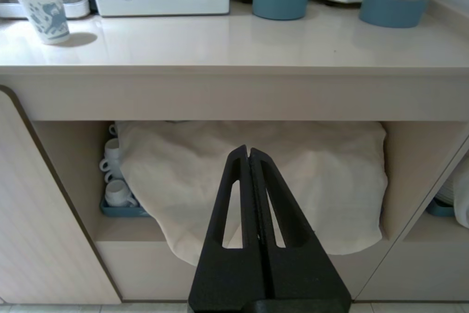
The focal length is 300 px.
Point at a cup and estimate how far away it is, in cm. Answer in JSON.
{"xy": [46, 15], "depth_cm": 49.0}
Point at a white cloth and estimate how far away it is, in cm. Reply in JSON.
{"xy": [327, 156], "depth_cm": 74.4}
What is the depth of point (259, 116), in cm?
53.0
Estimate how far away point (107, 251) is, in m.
0.829
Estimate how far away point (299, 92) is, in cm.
49.7
